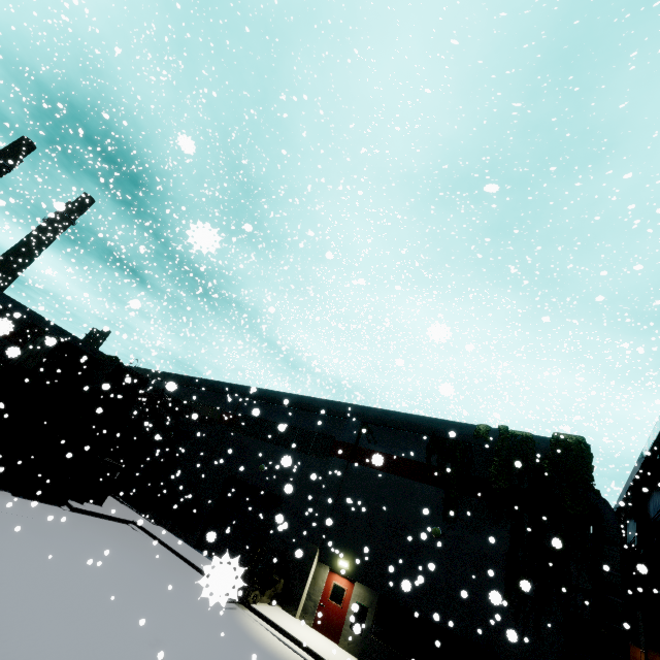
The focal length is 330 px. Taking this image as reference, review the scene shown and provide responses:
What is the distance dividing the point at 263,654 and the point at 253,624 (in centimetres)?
251

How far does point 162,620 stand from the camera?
34.9 ft

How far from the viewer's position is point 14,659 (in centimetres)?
657

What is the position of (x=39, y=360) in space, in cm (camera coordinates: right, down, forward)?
(-1862, 195, 2117)

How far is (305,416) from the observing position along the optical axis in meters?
22.6

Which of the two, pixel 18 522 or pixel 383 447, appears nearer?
pixel 18 522

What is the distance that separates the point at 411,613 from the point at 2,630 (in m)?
13.7

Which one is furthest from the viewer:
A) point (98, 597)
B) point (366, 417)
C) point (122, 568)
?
point (366, 417)

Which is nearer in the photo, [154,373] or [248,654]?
[248,654]

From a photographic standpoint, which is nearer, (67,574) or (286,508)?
(67,574)

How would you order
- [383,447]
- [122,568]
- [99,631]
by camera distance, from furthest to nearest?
1. [383,447]
2. [122,568]
3. [99,631]

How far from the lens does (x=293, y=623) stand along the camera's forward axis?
14727mm

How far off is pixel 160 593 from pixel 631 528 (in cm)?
3967

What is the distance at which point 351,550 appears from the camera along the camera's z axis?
53.7 ft

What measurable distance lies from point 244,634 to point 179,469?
15307 millimetres

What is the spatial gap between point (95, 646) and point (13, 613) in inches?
82.2

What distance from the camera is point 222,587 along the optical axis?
129 centimetres

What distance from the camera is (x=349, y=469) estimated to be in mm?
18906

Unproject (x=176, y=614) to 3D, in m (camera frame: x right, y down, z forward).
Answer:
(-5.33, 9.89, 11.49)

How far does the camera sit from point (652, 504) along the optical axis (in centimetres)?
2405

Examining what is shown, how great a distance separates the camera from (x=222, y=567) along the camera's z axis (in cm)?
132

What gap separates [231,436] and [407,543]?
14.5 m

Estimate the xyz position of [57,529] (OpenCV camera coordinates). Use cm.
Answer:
(-1199, 877, 1450)
